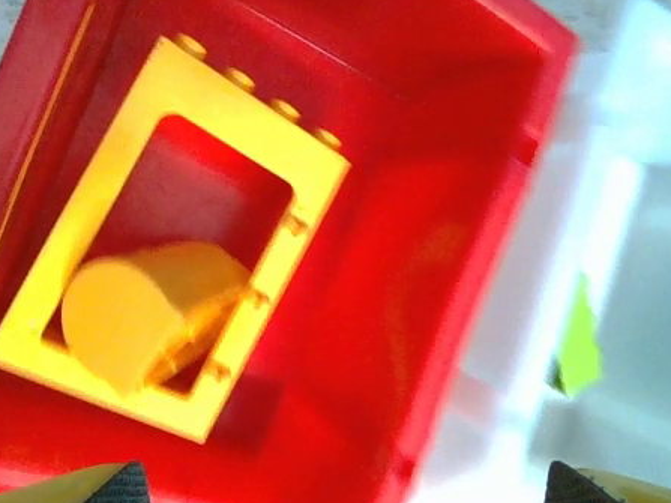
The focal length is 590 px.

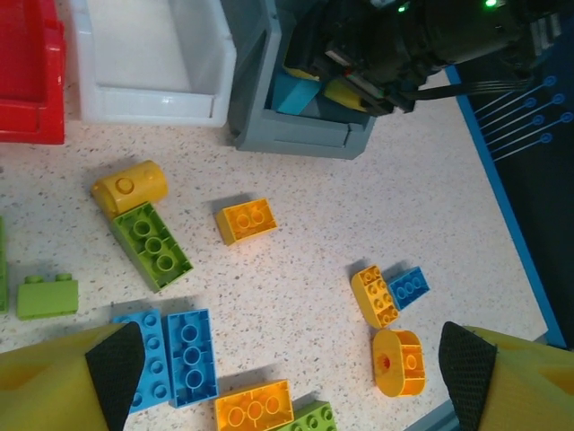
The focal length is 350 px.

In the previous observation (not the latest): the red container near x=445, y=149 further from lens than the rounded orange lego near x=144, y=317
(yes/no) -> Yes
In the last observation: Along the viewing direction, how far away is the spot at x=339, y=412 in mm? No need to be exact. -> 327 mm
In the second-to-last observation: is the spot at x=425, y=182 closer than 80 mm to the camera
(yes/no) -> No
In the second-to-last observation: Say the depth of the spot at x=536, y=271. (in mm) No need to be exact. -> 167 mm
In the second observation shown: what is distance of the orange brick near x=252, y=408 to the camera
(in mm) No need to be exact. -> 270 mm
